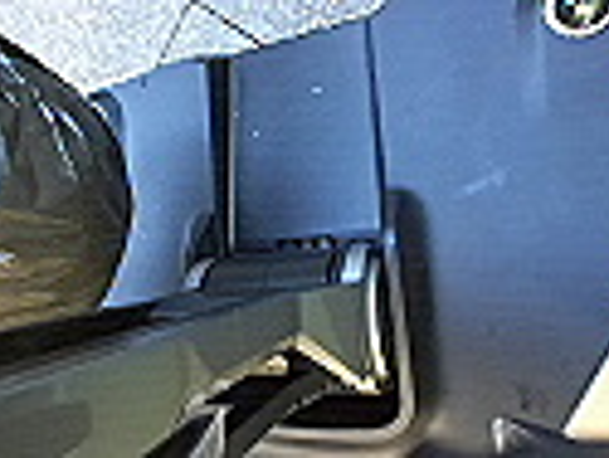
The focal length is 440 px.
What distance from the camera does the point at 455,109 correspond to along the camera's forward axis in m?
0.41

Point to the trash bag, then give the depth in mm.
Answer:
[2,182], 255 mm

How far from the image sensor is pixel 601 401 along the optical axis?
366 mm

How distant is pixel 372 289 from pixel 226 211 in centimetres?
23.2

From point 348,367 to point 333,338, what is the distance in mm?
31

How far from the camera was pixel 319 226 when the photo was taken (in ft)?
1.63

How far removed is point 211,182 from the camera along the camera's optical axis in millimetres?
520

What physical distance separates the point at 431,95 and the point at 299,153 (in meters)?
0.16

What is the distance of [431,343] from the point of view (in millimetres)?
403

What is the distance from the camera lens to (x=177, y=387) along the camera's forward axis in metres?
0.17

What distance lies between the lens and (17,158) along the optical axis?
265 millimetres

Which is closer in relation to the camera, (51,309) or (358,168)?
(51,309)

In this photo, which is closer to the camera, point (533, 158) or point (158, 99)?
point (533, 158)

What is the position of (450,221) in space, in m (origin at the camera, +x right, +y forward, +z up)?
(0.134, 0.406, 0.007)

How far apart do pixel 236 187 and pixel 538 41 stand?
34.2 centimetres

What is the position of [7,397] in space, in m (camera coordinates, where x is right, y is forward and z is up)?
(-0.075, 0.111, -0.043)

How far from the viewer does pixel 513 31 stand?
0.39 metres

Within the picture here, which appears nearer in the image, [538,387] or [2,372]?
[2,372]
